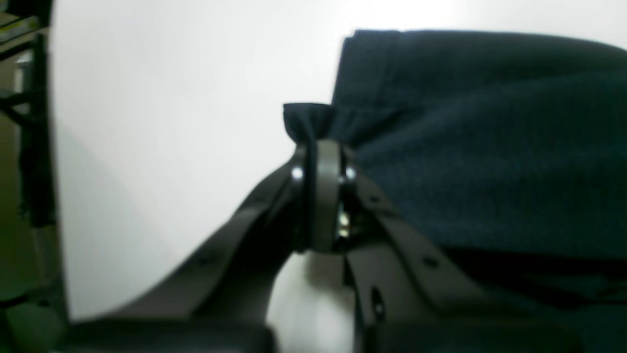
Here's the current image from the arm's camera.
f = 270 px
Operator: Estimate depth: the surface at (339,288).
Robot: 16.5 cm.
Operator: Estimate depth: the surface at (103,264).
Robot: 21.2 cm.
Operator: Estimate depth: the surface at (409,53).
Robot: 13.4 cm.
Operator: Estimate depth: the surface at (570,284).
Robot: 11.8 cm.
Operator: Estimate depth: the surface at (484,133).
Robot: 12.6 cm.
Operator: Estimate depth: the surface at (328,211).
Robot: 10.0 cm.
